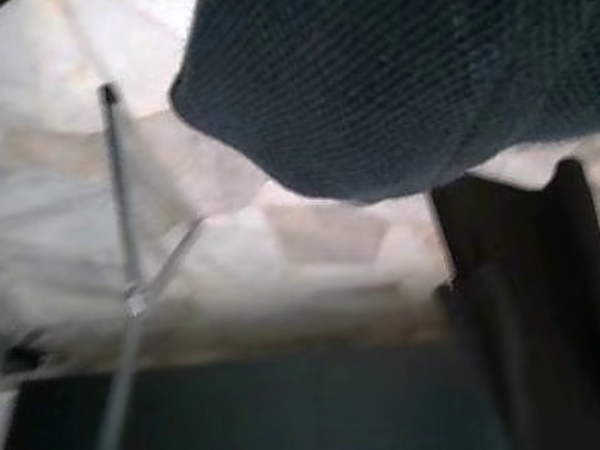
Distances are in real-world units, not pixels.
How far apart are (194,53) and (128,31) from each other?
922 millimetres

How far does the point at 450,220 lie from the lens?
33.07 inches

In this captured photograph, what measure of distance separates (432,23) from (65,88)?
1068mm

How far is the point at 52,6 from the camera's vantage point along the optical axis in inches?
36.05

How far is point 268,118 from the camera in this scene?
0.103 metres

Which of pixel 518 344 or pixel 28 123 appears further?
pixel 28 123

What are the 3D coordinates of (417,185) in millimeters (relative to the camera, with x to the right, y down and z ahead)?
(21, -7, 105)

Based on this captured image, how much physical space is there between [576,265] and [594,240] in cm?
5.1

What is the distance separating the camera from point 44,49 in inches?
38.51

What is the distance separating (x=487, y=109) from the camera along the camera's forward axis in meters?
0.091

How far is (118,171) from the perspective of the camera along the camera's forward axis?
1041 millimetres

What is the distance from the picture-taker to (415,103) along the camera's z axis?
0.309 feet

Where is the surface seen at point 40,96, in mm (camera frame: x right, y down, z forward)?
(-446, -222, 1059)

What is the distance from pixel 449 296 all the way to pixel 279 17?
2.072ft

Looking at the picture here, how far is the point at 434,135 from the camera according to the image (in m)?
0.096

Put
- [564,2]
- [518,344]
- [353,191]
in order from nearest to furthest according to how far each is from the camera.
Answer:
[564,2]
[353,191]
[518,344]

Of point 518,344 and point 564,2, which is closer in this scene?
point 564,2

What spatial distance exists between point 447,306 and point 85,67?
70.9 cm

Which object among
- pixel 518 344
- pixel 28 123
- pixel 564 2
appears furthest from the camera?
pixel 28 123

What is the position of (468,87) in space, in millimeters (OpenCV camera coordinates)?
(25, -21, 88)

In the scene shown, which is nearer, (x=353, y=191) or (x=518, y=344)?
(x=353, y=191)

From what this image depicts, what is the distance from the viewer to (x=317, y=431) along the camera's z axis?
1.368 metres

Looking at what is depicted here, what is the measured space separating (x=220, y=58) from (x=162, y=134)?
107.0 cm
